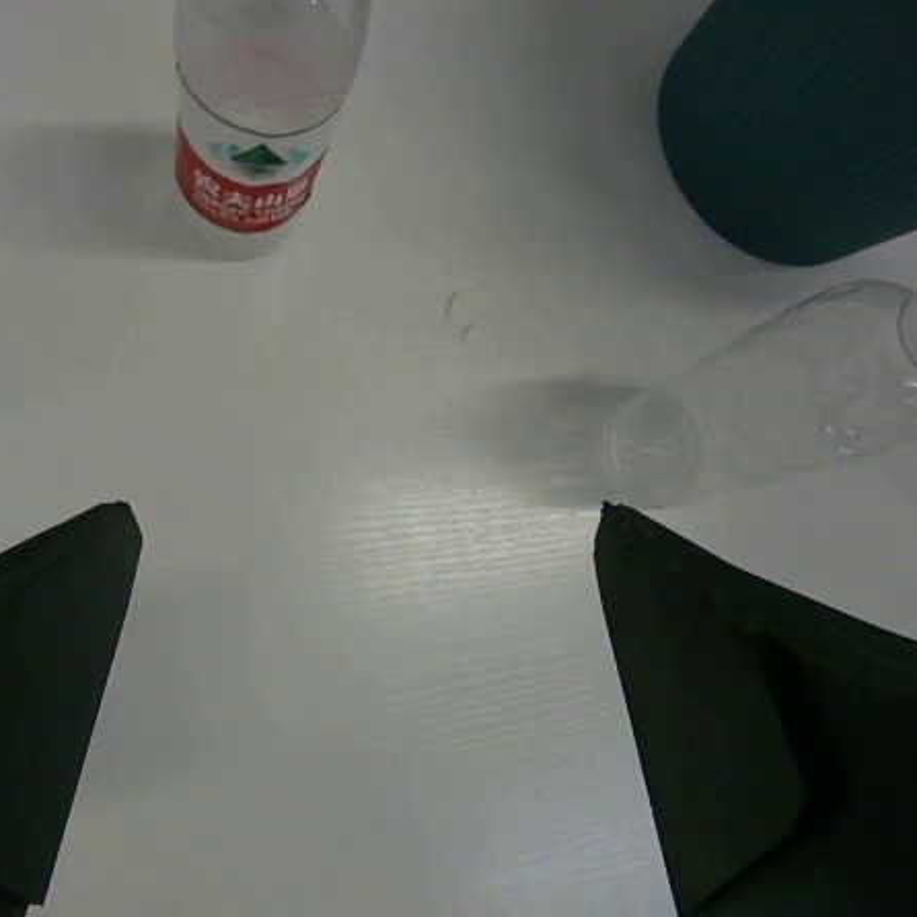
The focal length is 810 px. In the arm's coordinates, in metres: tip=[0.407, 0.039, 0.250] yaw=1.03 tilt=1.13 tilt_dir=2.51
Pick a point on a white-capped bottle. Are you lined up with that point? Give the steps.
White-capped bottle: at (270, 1)
Where the gripper would land, going straight down: (278, 587)
Error right in the picture: about -0.018 m
Error up in the picture: about 0.163 m
Picture right, in the arm's axes = (cos(yaw), sin(yaw)) = (cos(1.03), sin(1.03)) = (0.515, 0.857)
Picture up, in the arm's axes = (-sin(yaw), cos(yaw)) = (-0.857, 0.515)
Move = error right * picture right + error up * picture up = -0.018 * (0.515, 0.857) + 0.163 * (-0.857, 0.515) = (-0.149, 0.069) m
New position = tip + move = (0.407, 0.039) + (-0.149, 0.069) = (0.258, 0.108) m
Distance to move = sqrt((-0.149)^2 + 0.069^2) = 0.164 m
Lined up (within 0.02 m)? 0.164 >= 0.02, so no
